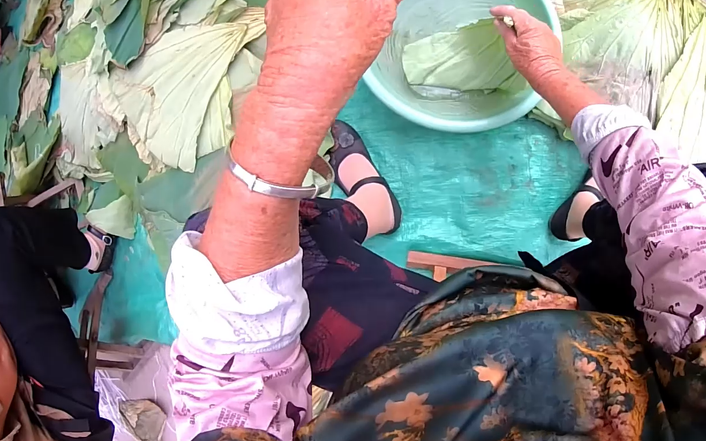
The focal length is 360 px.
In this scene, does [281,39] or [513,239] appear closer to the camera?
[281,39]

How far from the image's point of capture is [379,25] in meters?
0.164

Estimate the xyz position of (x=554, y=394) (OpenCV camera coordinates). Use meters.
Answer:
(0.126, 0.111, 0.179)

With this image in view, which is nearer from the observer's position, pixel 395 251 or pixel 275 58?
pixel 275 58

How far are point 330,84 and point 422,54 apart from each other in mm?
474

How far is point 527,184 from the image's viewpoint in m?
0.619

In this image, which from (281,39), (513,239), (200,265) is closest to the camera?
(281,39)

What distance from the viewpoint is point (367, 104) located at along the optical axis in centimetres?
63.7

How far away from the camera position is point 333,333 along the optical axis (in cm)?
32.9

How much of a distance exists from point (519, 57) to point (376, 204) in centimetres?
32.2

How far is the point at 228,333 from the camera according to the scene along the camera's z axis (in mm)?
195

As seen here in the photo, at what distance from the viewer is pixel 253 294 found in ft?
0.650

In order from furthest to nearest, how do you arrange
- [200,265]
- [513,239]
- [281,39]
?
[513,239], [200,265], [281,39]

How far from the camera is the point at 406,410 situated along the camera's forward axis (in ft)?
0.676

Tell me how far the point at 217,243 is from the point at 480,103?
0.518 m

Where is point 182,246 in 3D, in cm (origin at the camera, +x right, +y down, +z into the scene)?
(-10.8, 1.3, 20.2)

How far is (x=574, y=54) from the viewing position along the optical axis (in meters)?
0.485

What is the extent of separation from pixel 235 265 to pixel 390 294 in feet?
0.696

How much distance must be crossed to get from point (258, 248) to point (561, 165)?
2.062 ft

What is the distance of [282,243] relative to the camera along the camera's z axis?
0.690ft

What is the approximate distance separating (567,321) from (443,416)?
0.367 feet

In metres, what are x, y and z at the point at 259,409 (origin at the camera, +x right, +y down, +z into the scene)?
(-0.070, 0.126, 0.213)
